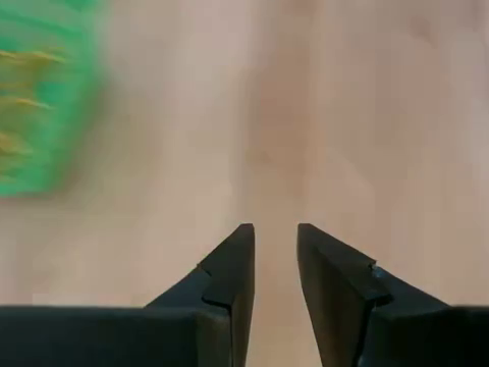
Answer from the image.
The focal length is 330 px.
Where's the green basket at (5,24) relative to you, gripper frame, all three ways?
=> 16.1 cm left, 8.1 cm up, 12.9 cm forward.
